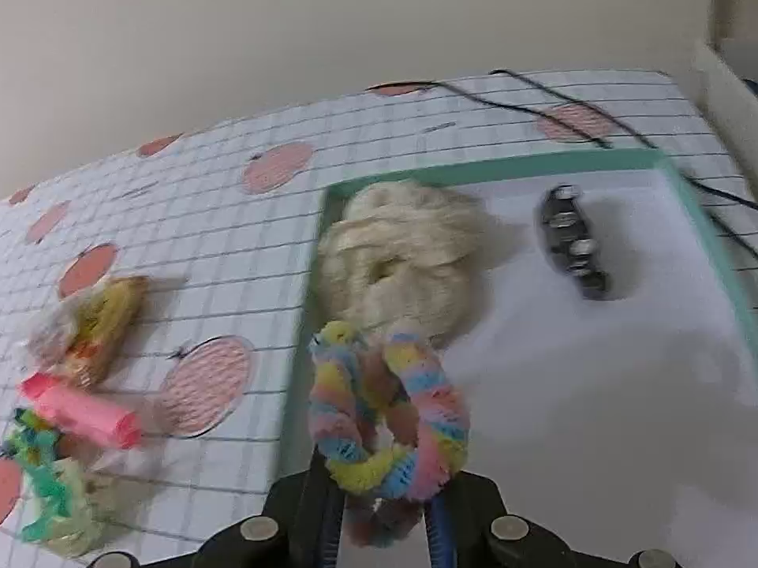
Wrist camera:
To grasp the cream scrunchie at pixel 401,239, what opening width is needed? Around 87 mm.
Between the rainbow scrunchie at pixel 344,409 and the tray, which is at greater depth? The tray.
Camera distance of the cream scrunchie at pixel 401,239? Around 269 mm.
